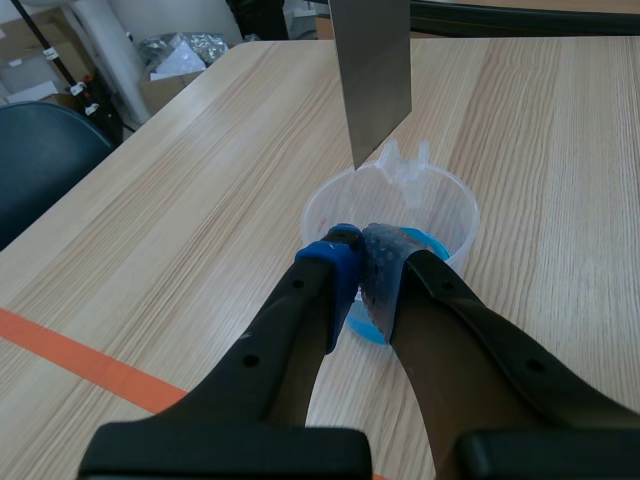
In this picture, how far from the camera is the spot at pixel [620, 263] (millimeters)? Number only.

261

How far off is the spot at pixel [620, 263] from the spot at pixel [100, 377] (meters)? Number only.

0.364

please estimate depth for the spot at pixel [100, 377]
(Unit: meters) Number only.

0.272

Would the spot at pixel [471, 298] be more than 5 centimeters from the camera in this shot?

yes

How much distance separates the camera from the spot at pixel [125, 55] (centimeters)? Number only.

205.0

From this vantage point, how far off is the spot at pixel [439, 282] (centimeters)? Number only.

9.5

